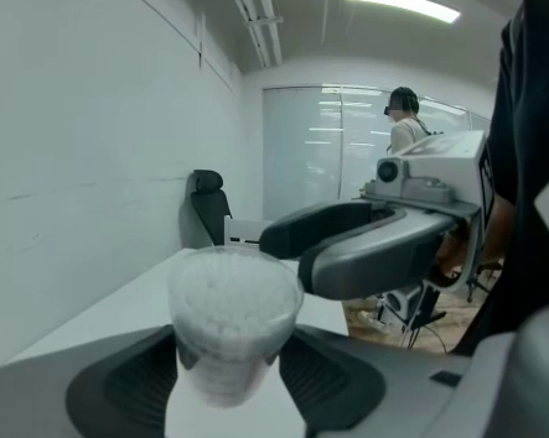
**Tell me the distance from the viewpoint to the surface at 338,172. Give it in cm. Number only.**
260.3

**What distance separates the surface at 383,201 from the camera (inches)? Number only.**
5.9

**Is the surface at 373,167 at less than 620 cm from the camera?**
Yep

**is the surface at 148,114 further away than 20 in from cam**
Yep

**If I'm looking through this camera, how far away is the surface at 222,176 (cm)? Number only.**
180.4

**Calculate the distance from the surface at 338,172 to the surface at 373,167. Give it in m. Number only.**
0.503

